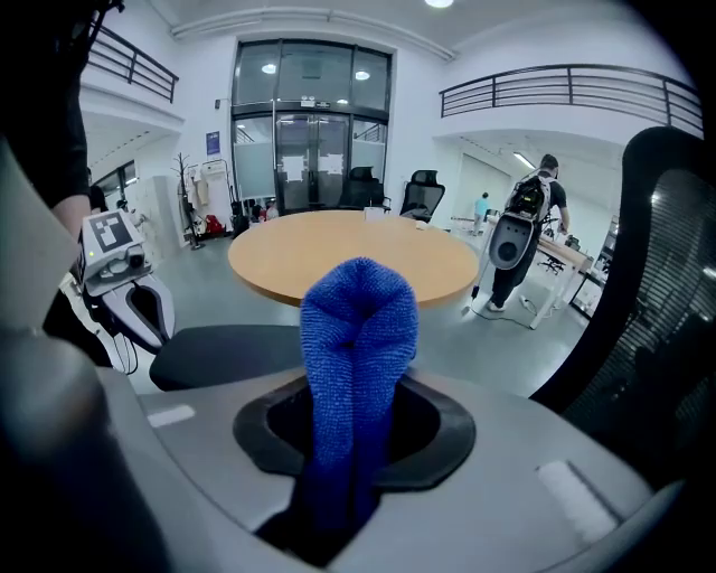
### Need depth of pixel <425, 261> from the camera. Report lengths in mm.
482 mm

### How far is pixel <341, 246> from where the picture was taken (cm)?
53.2 cm

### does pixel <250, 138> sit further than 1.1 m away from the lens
yes

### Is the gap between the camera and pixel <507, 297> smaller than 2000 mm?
yes

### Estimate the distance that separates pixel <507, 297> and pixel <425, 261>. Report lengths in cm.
148.9 cm

